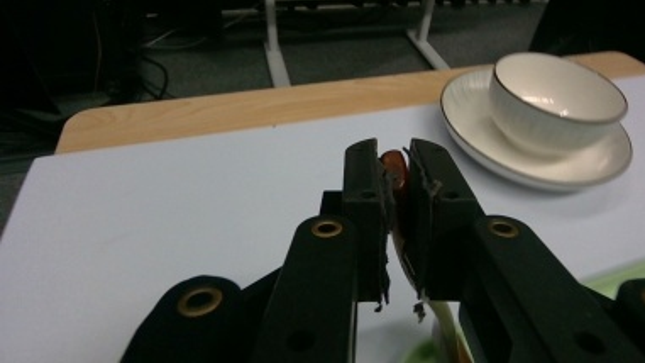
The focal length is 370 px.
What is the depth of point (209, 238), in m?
0.26
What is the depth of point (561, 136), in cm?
29.7
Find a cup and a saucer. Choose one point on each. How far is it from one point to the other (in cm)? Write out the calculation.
Cup: pixel (576, 104), depth ≈ 35.0 cm
Saucer: pixel (574, 172), depth ≈ 32.4 cm
Difference in the image plane ≈ 6.6 cm
Depth difference = 35.0 - 32.4 = 2.6 cm
Distance = √(difference in the image plane² + depth difference²) = √(6.6² + 2.6²) = 7.1 cm
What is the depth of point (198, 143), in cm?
33.3
